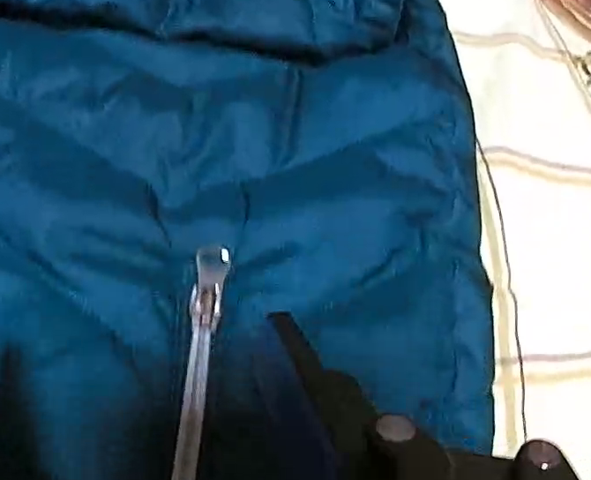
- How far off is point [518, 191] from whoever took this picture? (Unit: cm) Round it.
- 23 centimeters
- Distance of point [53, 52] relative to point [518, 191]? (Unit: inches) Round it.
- 8 inches
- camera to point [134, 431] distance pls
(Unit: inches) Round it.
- 5 inches
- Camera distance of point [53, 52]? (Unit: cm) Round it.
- 19 centimeters
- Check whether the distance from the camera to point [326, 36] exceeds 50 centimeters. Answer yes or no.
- no
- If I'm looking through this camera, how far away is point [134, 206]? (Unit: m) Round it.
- 0.17 meters
